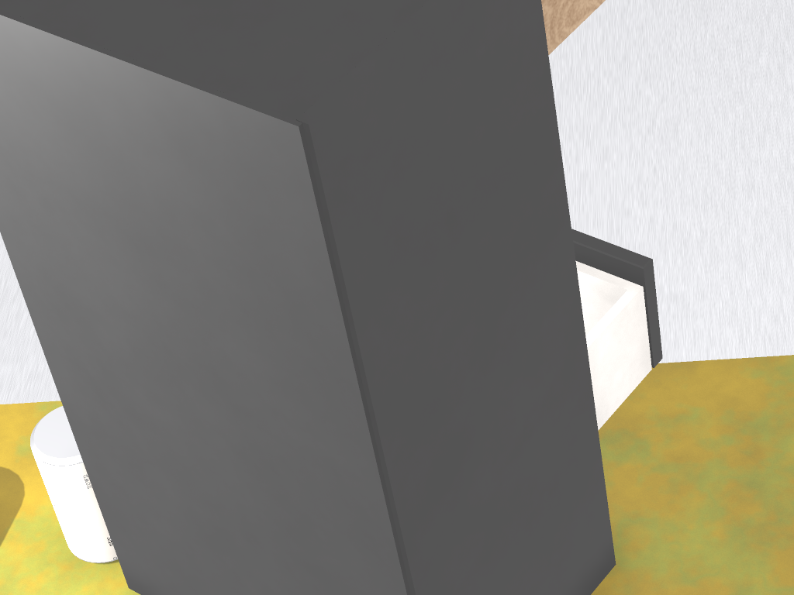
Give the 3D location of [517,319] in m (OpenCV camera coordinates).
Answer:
(0.078, 0.014, 1.456)

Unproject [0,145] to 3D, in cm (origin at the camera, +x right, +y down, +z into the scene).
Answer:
(-25.2, -9.7, 143.0)

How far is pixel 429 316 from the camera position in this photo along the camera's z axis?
136.8 cm

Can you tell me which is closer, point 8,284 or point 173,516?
point 173,516

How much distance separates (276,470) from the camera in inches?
58.05

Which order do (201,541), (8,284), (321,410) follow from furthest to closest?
(8,284) → (201,541) → (321,410)

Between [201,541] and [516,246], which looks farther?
[201,541]

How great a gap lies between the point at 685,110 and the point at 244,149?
209.9cm

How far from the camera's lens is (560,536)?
1.611 meters

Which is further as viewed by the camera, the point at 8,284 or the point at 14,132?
the point at 8,284

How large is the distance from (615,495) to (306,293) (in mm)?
520

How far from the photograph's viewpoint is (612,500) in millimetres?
1748

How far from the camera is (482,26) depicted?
1.308 m

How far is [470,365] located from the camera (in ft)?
4.681

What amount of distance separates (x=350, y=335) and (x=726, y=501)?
52.1 cm

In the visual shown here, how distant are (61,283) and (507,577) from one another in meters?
0.369

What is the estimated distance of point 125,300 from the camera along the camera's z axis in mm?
1457

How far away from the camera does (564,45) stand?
135.50 inches

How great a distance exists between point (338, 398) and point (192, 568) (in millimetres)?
345

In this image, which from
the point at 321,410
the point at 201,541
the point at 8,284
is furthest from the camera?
the point at 8,284

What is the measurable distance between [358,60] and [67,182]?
0.836 ft

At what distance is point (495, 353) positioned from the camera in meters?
1.448

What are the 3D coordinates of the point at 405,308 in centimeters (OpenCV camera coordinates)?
(0.5, 0.7, 134.4)
